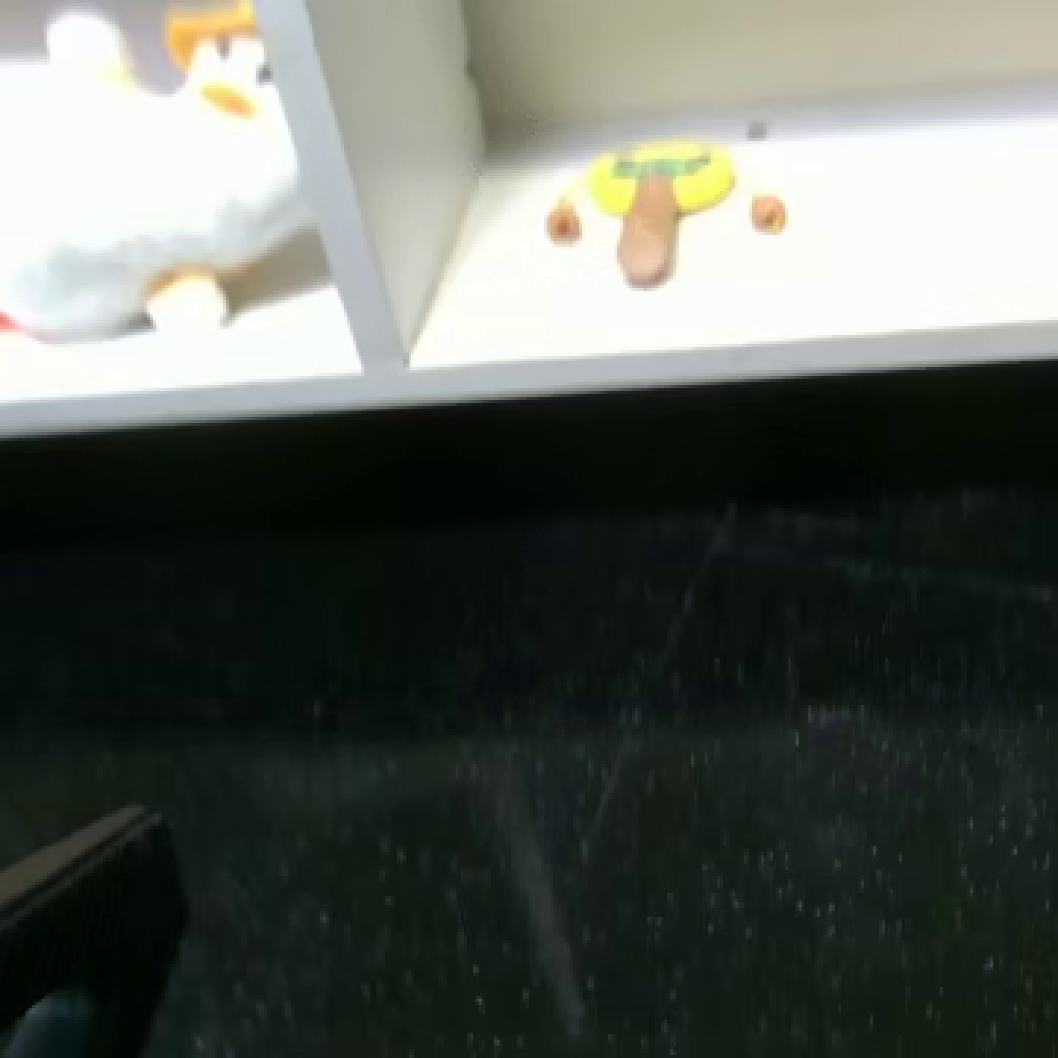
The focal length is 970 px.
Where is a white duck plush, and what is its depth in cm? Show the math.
Pixel: (104, 189)
Edge pixels: (32, 64), (58, 339)
Span in pixels = sqrt((58 - 32)^2 + (339 - 64)^2) = 276 px
Real span: about 7.2 cm
Depth = focal length * real span / span in pixels = 970 * 7.2 / 276 = 25.3 cm
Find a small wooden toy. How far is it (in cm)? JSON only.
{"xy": [659, 180], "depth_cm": 31.3}
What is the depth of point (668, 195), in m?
0.31
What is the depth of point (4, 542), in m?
0.39
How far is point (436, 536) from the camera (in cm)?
35.0
